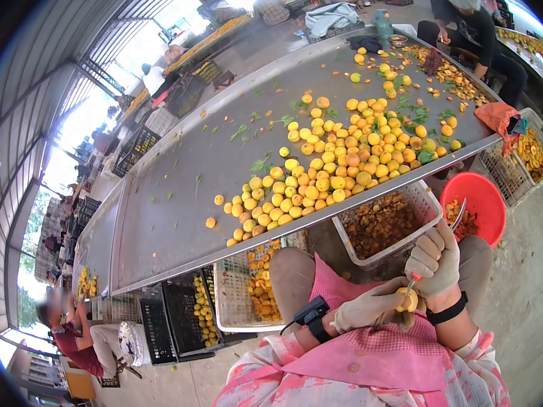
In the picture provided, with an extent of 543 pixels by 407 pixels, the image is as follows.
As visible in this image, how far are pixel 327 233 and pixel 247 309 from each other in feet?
1.75

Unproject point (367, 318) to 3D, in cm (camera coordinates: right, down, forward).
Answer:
(15.1, 18.2, 27.1)

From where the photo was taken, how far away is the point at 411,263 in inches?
10.03

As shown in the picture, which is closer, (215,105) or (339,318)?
(339,318)

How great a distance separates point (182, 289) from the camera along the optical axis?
1.11m

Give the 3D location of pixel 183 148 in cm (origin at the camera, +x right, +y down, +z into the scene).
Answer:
(-54.5, -34.7, 118.5)

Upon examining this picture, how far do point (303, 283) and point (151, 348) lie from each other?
112.7 cm

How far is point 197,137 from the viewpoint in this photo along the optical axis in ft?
3.76

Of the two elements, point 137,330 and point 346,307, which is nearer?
point 346,307

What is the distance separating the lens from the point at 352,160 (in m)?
0.55

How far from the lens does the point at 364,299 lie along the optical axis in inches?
11.08

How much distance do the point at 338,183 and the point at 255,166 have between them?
0.36 meters

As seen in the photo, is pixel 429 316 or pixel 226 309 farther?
pixel 226 309

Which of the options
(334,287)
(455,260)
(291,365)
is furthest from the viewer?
(334,287)

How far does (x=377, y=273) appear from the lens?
2.442 feet

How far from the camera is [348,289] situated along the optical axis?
601 mm

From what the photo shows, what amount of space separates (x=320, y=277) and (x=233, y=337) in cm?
52.1

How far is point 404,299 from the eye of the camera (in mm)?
247

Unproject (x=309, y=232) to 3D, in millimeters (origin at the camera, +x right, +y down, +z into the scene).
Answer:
(183, 139, 998)

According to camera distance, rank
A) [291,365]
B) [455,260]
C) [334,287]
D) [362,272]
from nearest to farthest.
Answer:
[455,260], [291,365], [334,287], [362,272]

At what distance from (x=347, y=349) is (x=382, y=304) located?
8.7cm

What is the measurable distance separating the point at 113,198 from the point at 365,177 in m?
2.17

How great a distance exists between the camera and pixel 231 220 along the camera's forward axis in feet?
2.41
